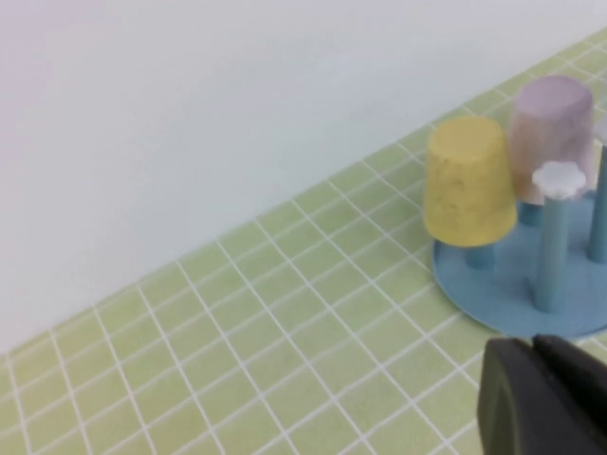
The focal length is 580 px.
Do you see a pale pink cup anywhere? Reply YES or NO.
YES

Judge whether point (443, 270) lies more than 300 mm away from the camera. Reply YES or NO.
YES

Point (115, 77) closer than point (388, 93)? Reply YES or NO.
YES

